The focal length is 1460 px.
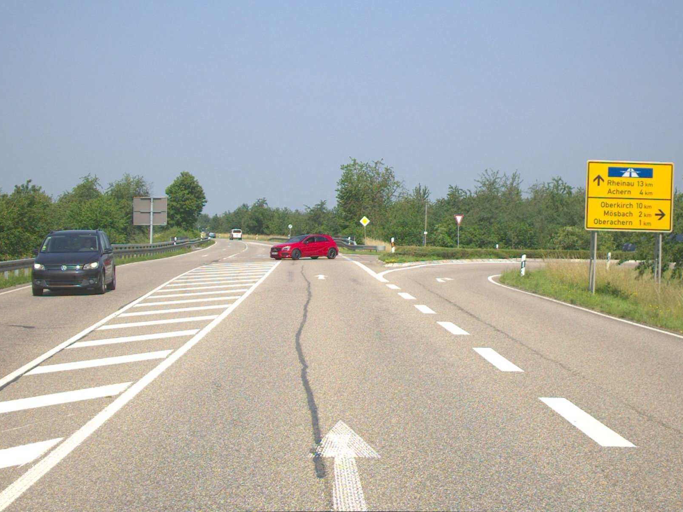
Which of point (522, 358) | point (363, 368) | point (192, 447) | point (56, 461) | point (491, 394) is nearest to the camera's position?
point (56, 461)

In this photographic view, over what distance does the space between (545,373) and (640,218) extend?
21.8 m

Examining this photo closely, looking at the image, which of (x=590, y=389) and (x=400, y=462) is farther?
(x=590, y=389)

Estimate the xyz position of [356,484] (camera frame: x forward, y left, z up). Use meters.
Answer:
(9.29, -0.10, -1.44)

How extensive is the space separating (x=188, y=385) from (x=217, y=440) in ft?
13.1

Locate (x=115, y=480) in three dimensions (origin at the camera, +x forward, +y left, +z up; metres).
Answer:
(9.29, 1.43, -1.42)

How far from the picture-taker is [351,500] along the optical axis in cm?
868

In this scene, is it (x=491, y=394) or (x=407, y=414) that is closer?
(x=407, y=414)

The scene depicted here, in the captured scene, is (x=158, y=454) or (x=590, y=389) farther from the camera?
(x=590, y=389)

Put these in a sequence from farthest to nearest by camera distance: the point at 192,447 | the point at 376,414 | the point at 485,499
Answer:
1. the point at 376,414
2. the point at 192,447
3. the point at 485,499

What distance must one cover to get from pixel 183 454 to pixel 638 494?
130 inches

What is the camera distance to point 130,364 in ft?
57.5

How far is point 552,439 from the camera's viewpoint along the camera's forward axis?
11.6 metres

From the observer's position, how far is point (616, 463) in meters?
10.4

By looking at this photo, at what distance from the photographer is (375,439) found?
11.3 m

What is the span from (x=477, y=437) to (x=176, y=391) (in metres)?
4.07

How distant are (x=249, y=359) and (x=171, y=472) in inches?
347

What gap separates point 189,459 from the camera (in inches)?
405

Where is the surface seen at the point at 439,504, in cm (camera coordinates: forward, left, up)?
(861, -58, -145)

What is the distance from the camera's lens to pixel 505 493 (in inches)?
353

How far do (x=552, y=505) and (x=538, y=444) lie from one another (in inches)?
103

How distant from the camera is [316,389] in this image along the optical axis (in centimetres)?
1512

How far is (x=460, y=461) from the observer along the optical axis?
10278 mm
